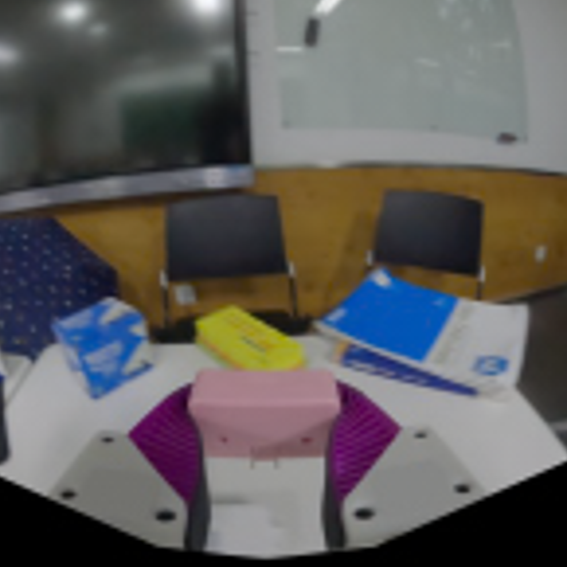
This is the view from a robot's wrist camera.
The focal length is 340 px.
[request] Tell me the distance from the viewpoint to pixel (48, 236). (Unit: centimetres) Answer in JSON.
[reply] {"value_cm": 105.4}
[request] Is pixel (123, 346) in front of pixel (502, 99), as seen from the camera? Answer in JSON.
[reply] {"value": true}
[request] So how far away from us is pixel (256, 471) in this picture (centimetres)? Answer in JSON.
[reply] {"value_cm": 31.4}
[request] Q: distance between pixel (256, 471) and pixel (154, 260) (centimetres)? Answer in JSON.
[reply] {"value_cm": 130.2}
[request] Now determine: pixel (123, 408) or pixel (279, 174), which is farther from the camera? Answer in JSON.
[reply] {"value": "pixel (279, 174)"}
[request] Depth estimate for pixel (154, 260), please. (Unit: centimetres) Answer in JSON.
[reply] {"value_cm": 145.7}
